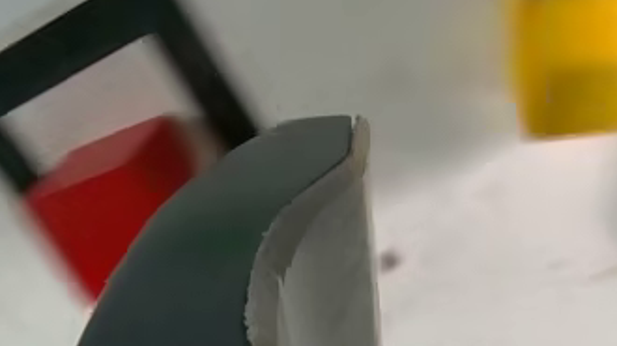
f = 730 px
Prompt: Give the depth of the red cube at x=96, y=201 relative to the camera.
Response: Approximately 216 mm.

